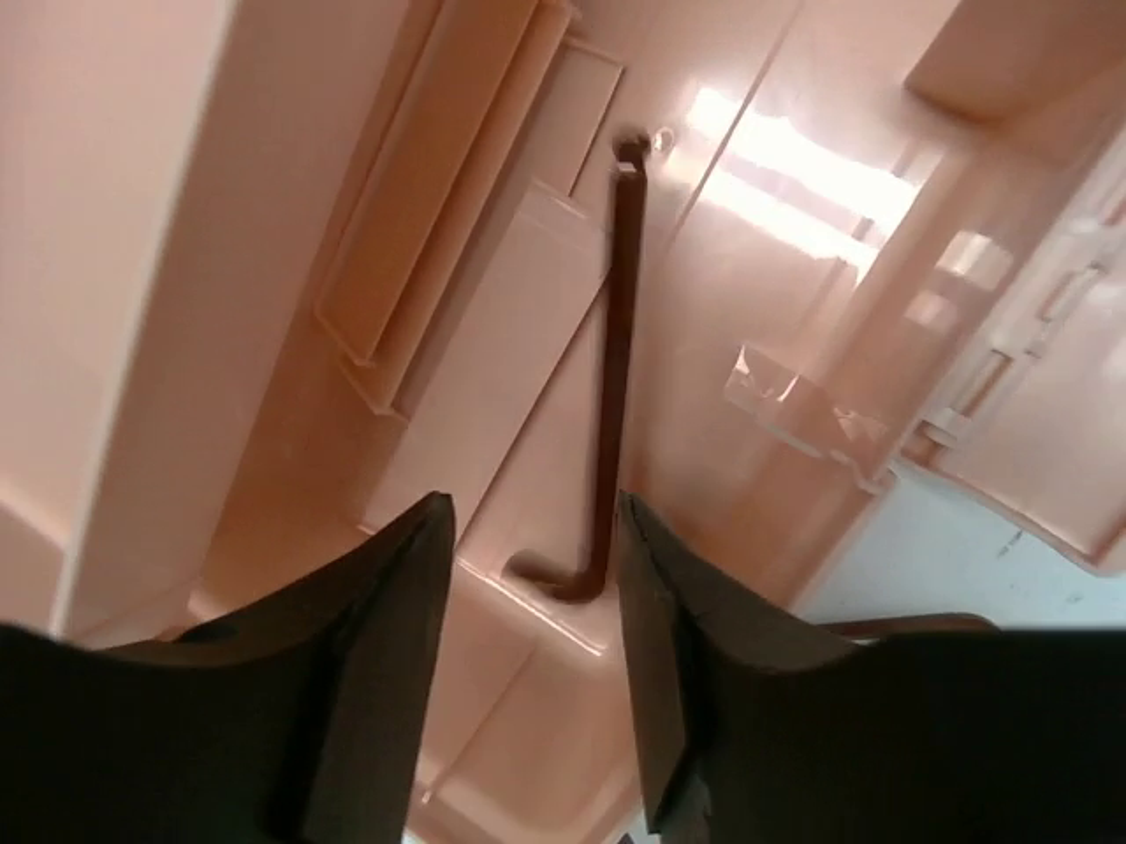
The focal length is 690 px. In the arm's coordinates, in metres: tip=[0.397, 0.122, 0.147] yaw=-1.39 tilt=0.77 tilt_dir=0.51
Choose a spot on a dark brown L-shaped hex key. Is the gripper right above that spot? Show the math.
Dark brown L-shaped hex key: at (614, 352)
Going straight down, the gripper lands at: (645, 422)
Gap right in the picture ≈ -0.011 m
Gap up in the picture ≈ 0.027 m
Picture right, in the arm's axes = (cos(yaw), sin(yaw)) = (cos(-1.39), sin(-1.39)) = (0.180, -0.984)
Picture up, in the arm's axes = (-sin(yaw), cos(yaw)) = (0.984, 0.180)
Move = gap right × picture right + gap up × picture up = -0.011 × (0.180, -0.984) + 0.027 × (0.984, 0.180) = (0.025, 0.016) m
Target = tip + move = (0.397, 0.122) + (0.025, 0.016) = (0.422, 0.138) m
Distance to move = √(0.025² + 0.016²) = 0.030 m
Lined up (within 0.02 m)? 0.030 ≥ 0.02, so no
